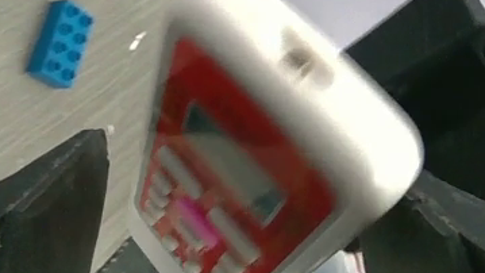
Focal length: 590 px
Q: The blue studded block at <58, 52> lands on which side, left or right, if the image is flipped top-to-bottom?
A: left
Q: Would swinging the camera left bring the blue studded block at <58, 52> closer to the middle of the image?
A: yes
